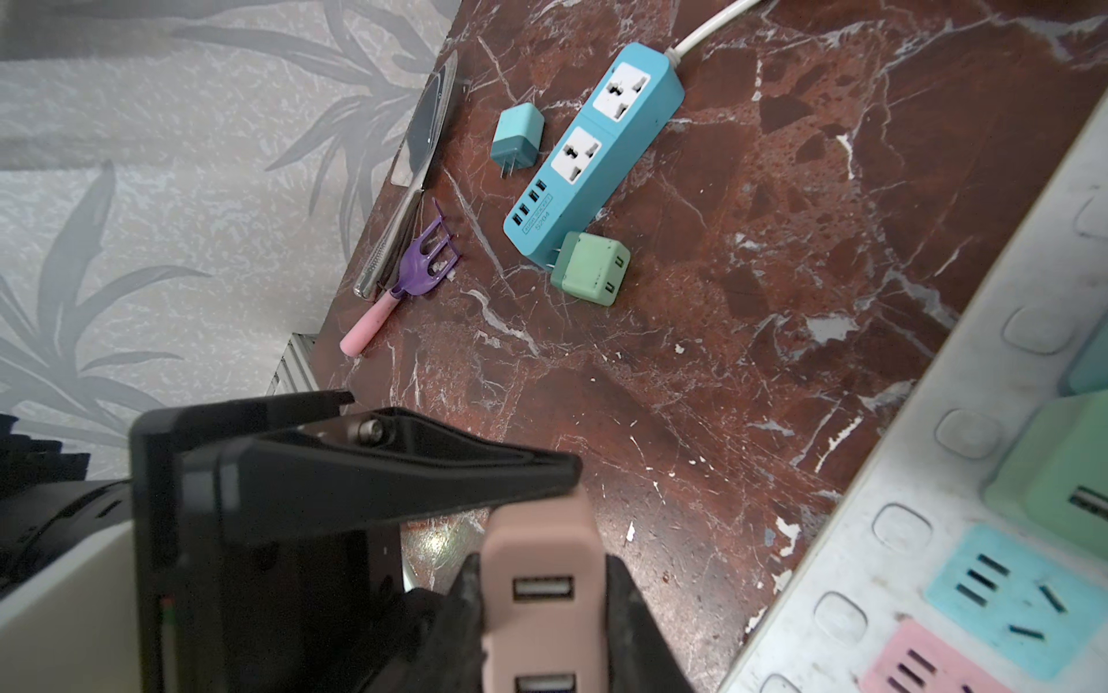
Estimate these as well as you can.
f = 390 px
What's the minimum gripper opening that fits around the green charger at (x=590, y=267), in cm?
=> about 5.1 centimeters
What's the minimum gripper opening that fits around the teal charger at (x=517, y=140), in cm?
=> about 4.5 centimeters
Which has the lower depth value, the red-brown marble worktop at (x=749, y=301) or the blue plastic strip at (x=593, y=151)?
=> the red-brown marble worktop
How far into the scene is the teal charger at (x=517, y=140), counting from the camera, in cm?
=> about 35.0 centimeters
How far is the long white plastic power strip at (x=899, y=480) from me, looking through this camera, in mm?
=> about 157 millimeters
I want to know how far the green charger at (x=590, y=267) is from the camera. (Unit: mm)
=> about 274 millimeters
